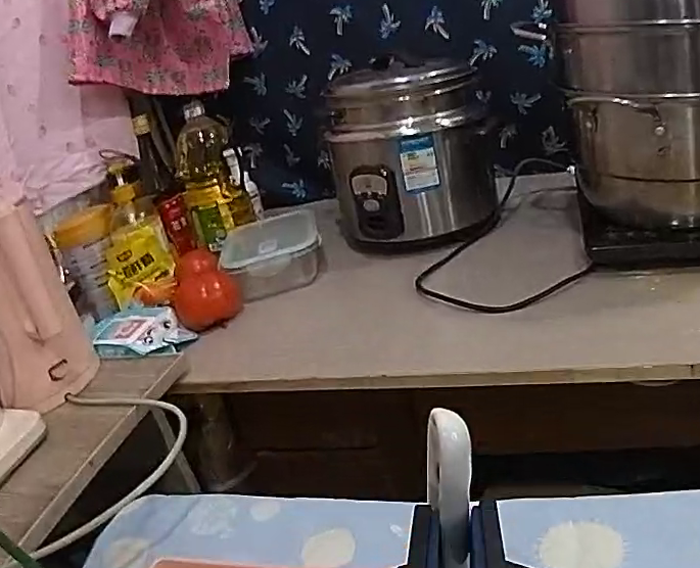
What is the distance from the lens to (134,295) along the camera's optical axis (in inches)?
36.67

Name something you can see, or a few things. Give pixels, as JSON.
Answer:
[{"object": "white ceramic spoon", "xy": [450, 490]}]

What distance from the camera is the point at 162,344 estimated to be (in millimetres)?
769

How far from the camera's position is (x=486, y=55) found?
1.037 meters

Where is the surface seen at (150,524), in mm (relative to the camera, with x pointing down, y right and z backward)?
(223, -200, -561)

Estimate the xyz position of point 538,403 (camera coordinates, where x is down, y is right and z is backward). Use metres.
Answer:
(0.137, 0.217, -0.703)

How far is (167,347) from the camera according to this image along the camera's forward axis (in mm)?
771

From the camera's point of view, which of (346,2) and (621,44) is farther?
(346,2)

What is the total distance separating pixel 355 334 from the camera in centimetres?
74.1

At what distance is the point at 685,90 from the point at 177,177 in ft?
2.574

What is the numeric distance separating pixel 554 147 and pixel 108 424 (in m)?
0.879

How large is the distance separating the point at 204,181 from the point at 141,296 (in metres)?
0.234

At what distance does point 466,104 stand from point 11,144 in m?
0.751

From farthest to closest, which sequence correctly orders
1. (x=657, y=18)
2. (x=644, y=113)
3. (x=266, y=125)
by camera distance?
(x=266, y=125), (x=644, y=113), (x=657, y=18)

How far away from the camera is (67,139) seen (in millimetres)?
1081

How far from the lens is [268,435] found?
886mm

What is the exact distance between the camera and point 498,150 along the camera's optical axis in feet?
3.754

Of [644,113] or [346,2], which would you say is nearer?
[644,113]
